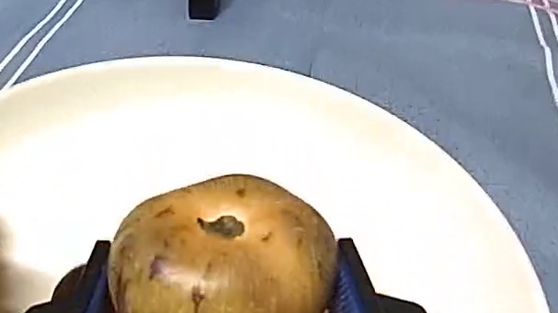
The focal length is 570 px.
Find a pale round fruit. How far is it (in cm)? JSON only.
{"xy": [222, 268], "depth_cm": 9.6}
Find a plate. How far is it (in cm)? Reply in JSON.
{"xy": [59, 152], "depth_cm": 23.7}
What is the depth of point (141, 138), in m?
0.242
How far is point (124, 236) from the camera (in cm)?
10.6
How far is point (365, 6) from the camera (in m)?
0.335
